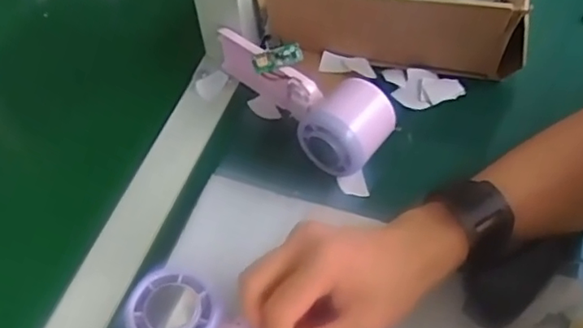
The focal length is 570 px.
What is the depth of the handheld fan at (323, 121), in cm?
45.3
